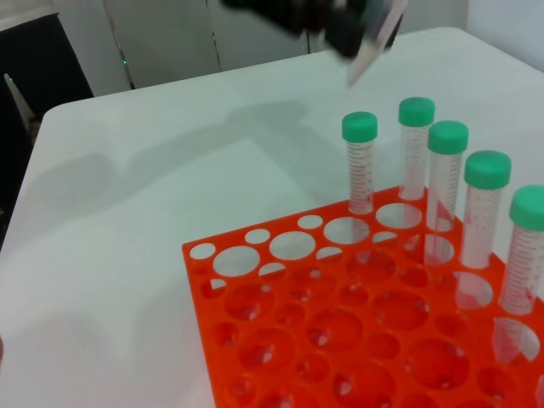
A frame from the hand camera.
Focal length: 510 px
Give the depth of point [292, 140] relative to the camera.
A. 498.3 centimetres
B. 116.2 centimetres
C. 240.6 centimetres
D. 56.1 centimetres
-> D. 56.1 centimetres
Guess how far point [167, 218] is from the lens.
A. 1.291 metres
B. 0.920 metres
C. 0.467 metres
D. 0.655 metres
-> C. 0.467 metres
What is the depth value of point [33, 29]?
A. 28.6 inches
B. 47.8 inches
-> B. 47.8 inches
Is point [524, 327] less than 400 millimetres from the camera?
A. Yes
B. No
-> A. Yes
